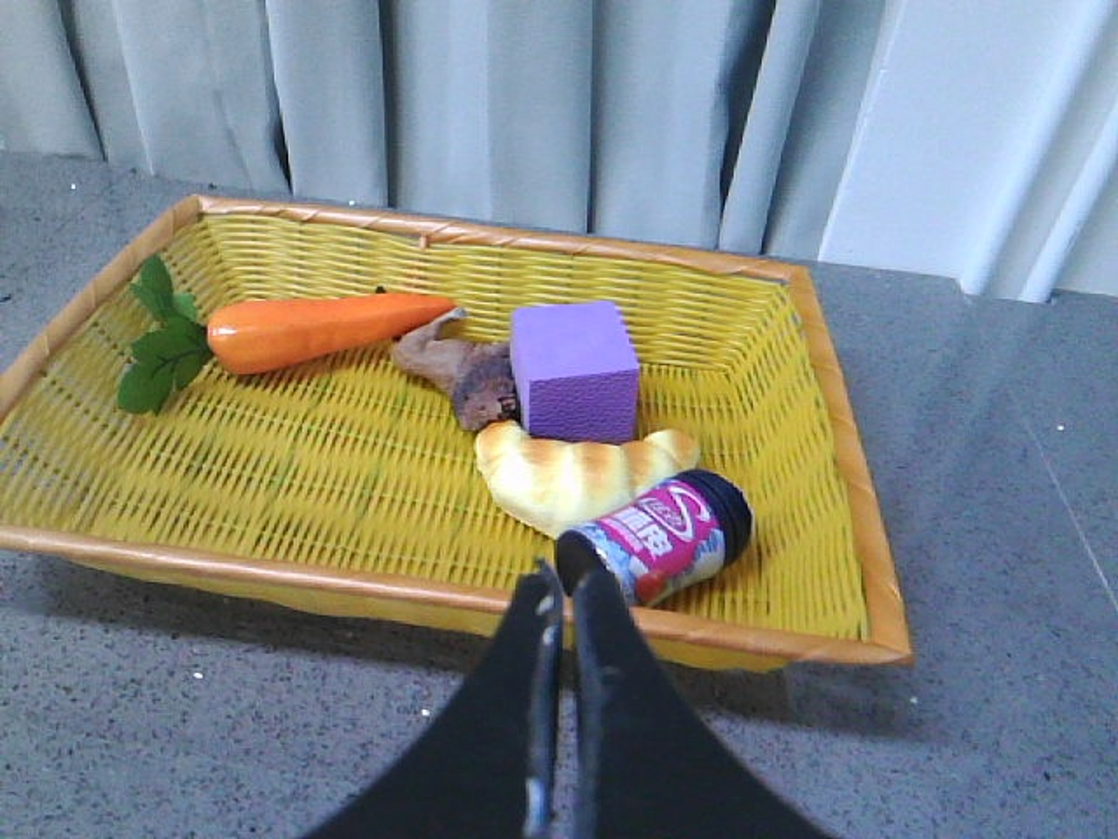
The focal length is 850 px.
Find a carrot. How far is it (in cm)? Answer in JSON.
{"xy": [254, 336], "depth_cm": 47.8}
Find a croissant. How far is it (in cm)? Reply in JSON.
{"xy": [552, 485], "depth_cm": 40.8}
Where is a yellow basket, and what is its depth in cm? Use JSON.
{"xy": [317, 488], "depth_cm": 43.8}
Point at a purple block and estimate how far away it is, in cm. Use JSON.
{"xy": [577, 371], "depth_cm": 43.7}
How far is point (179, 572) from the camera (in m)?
0.317
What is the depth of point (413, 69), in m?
0.645
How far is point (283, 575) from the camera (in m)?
0.312
